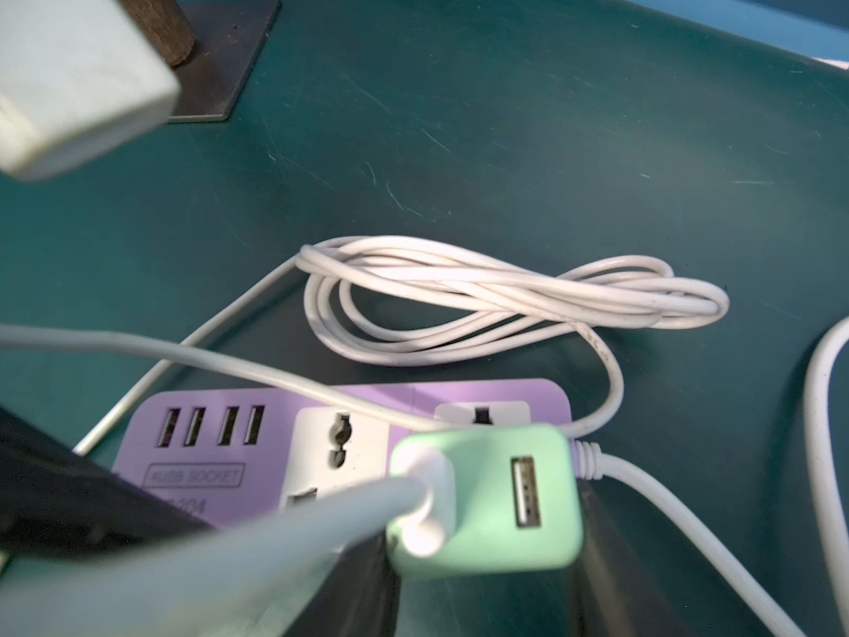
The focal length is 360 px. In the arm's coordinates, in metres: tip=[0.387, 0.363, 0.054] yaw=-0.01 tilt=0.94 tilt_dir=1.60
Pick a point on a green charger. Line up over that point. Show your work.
Green charger: at (485, 502)
Where the gripper would land: (479, 506)
Error right in the image ≈ 0.002 m
Error up in the image ≈ 0.001 m
Image right, in the arm's axes = (cos(yaw), sin(yaw)) = (cos(-0.01), sin(-0.01)) = (1.000, -0.010)
Image up, in the arm's axes = (-sin(yaw), cos(yaw)) = (0.010, 1.000)
Move = error right · image right + error up · image up = 0.002 · (1.000, -0.010) + 0.001 · (0.010, 1.000) = (0.002, 0.001) m
New position = tip + move = (0.387, 0.363) + (0.002, 0.001) = (0.389, 0.364) m
Distance to move = √(0.002² + 0.001²) = 0.002 m
Lined up to begin with (within 0.02 m)? 0.002 < 0.02, so yes
